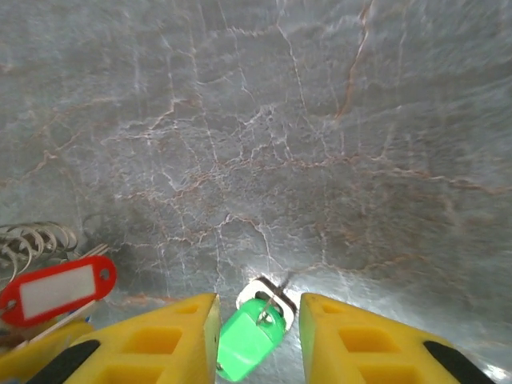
Which side of the frame should the arm head for if it wants to touch the red-tagged key located at (40, 295): left or right?
1: left 2: right
1
Which side of the green key located at (246, 343), right or left in the camera view, faces away from the red-tagged key located at (40, 295)?
1: right 2: left
1
